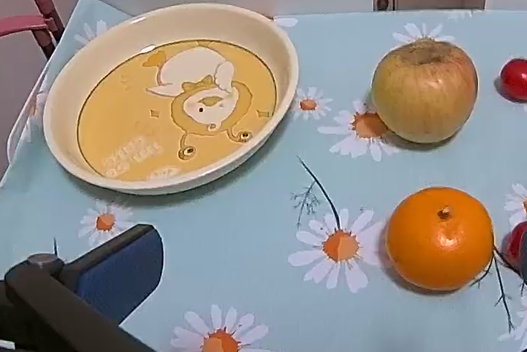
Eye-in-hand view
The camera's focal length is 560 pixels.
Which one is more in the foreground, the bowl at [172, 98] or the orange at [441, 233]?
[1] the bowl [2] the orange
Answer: 2
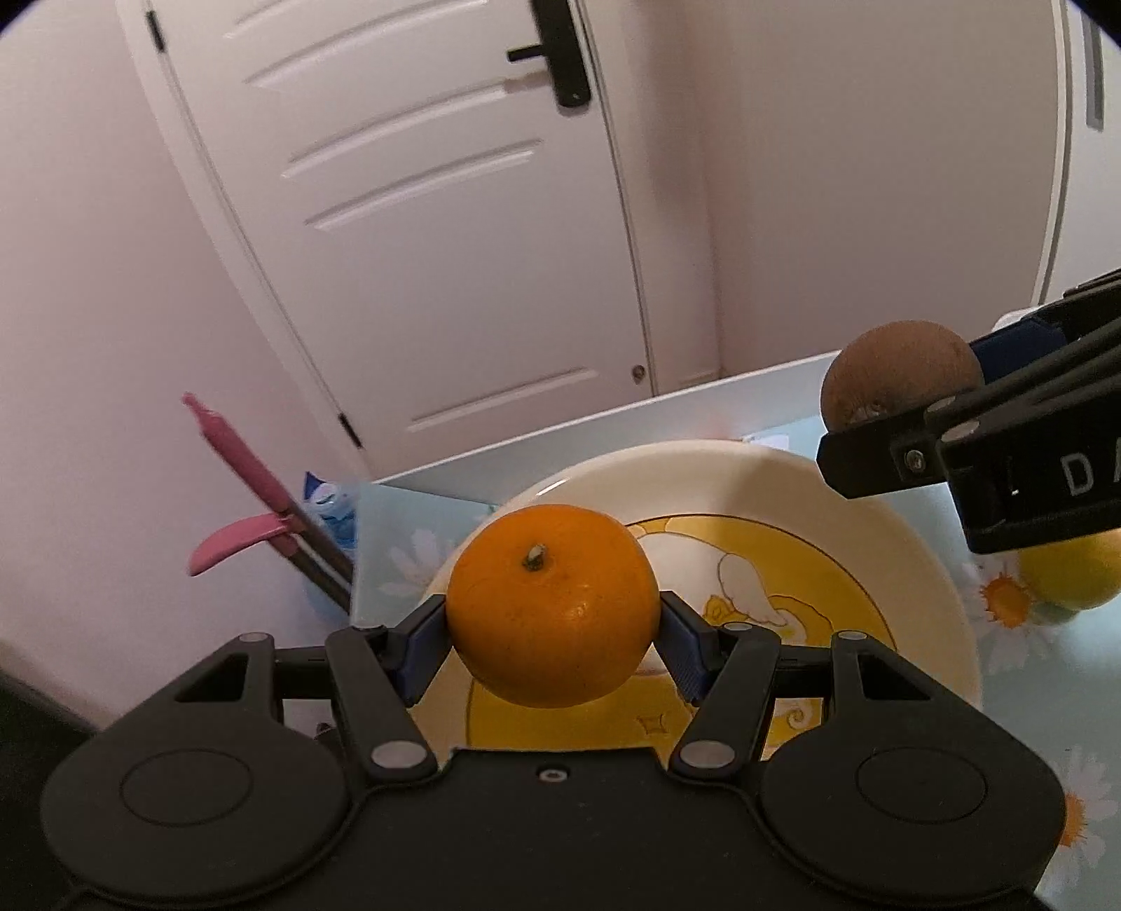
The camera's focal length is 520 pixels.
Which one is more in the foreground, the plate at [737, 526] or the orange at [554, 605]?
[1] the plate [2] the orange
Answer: 2
